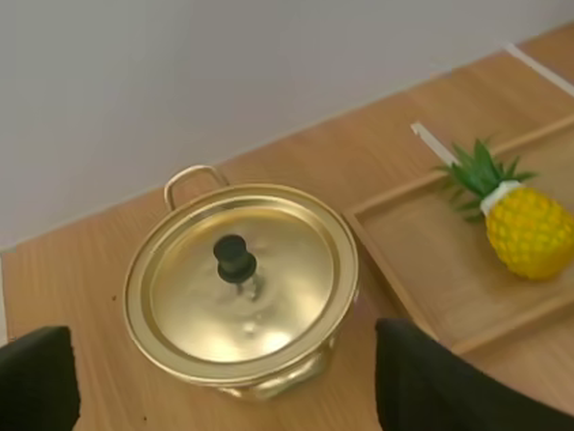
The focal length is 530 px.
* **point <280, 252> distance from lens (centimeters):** 38
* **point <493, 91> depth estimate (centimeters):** 57
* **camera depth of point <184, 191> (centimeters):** 54
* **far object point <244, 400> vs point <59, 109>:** point <59, 109>
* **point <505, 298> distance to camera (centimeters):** 40
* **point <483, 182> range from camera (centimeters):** 42
